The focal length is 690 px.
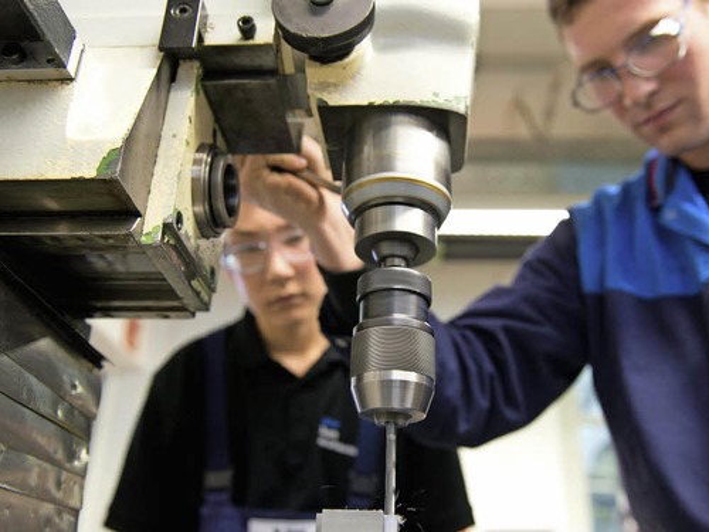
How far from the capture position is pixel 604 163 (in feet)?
9.82

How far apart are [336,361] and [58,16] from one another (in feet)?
3.86

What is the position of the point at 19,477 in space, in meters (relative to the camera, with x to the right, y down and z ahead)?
(-0.28, 0.18, 0.59)

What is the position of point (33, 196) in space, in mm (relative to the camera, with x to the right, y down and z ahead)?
(-258, -56, 572)

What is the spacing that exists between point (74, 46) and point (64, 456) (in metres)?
0.37

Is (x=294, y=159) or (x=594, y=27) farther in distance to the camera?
(x=594, y=27)

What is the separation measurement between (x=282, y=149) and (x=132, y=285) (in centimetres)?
22

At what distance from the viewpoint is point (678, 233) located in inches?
46.3

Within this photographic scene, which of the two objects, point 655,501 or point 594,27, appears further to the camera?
point 594,27

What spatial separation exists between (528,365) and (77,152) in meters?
0.88

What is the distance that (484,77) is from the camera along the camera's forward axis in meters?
3.00

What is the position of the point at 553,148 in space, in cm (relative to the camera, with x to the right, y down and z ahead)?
(87, -52, 301)

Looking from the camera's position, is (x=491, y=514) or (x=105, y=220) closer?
(x=105, y=220)

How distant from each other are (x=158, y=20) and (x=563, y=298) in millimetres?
874

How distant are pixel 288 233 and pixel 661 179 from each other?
729 mm

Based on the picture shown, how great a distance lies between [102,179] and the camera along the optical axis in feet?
1.77

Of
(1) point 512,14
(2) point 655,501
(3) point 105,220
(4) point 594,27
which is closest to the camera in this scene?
(3) point 105,220

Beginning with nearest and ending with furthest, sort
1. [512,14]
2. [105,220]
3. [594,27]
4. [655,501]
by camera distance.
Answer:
1. [105,220]
2. [655,501]
3. [594,27]
4. [512,14]

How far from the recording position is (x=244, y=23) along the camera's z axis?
0.64 m

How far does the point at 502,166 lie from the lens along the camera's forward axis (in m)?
2.95

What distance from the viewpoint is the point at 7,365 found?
22.6 inches

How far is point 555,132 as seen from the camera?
3194mm

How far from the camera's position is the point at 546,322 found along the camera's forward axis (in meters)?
1.23
